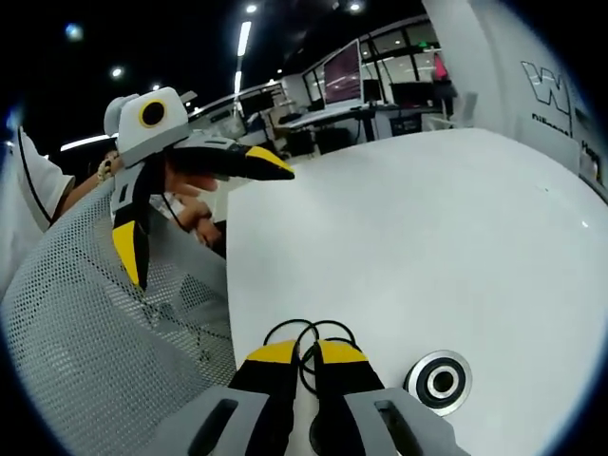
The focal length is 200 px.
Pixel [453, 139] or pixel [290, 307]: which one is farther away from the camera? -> pixel [453, 139]
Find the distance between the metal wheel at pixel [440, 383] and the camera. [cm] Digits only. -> 7.1
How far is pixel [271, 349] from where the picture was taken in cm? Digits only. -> 8.9
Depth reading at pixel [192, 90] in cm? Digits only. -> 307.8
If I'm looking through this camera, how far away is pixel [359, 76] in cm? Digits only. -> 43.5
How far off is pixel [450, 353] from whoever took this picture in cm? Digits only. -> 8.2
